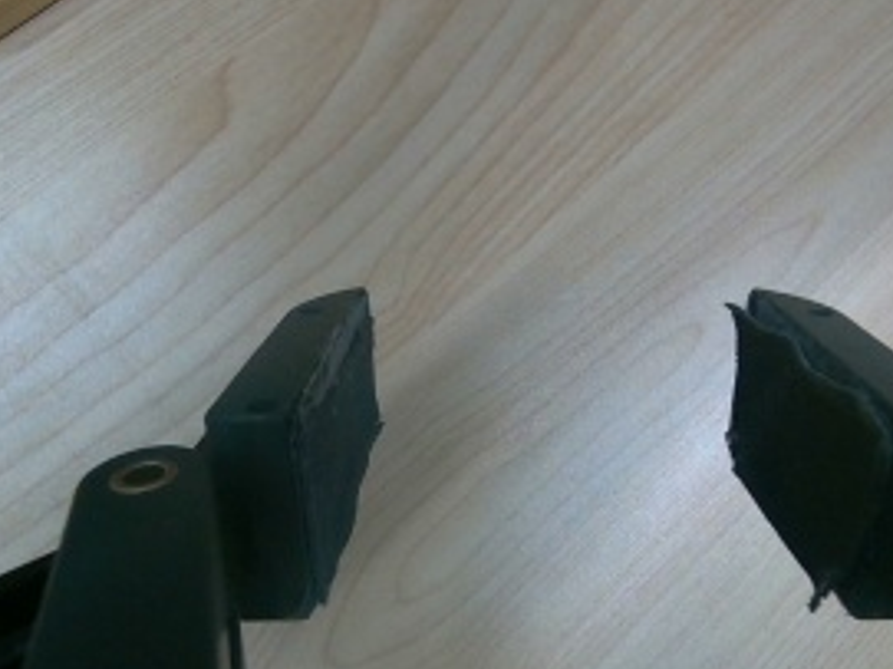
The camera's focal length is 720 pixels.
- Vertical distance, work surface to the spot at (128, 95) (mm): 0
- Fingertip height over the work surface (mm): 75
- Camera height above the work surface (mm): 179
